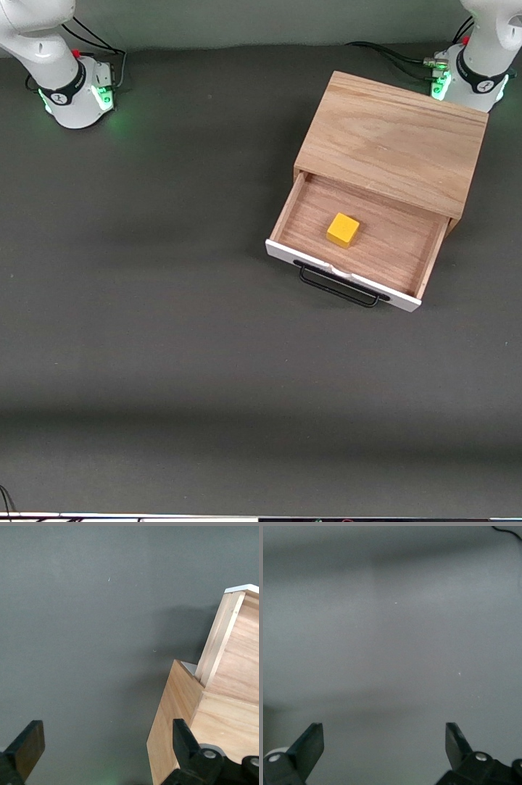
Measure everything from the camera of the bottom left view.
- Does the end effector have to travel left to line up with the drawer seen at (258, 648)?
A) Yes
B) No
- B
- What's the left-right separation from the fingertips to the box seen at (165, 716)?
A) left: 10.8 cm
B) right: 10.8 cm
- B
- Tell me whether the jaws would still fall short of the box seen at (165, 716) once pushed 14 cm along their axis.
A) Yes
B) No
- A
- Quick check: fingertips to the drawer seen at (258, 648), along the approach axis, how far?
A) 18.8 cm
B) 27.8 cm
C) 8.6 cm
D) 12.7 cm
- B
